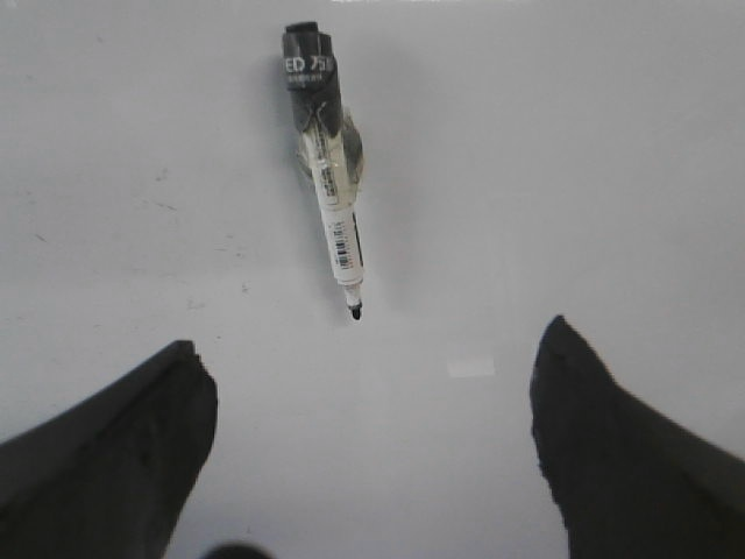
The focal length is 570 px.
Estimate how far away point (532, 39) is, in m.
0.26
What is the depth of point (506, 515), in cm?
37.1
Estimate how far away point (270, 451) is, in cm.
32.4
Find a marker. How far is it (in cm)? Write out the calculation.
Location: (330, 146)
Edges: (307, 175), (362, 165)
Span in pixels = √((362 − 307)² + (175 − 165)²) = 56 px
Actual span ≈ 2.5 cm
Distance = focal length × actual span ÷ span in pixels = 570 × 2.5 ÷ 56 = 25.4 cm
